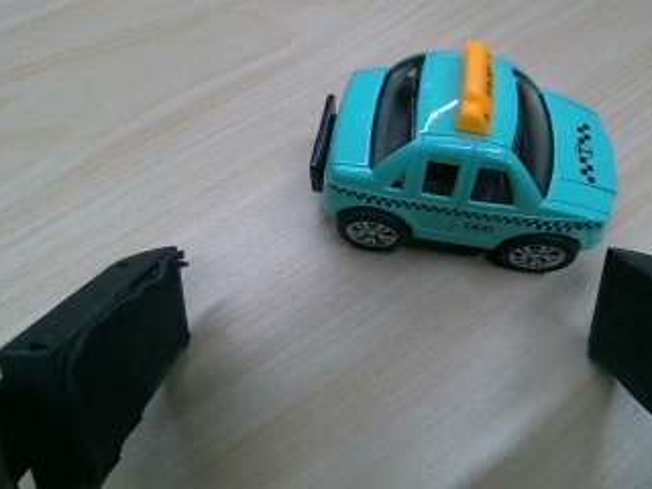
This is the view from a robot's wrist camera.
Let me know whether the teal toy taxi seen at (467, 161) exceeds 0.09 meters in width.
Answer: No
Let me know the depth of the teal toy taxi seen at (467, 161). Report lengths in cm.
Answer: The teal toy taxi seen at (467, 161) sits about 9 centimeters away.
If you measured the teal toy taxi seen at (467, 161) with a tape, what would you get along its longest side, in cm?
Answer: It comes to about 7 centimeters.
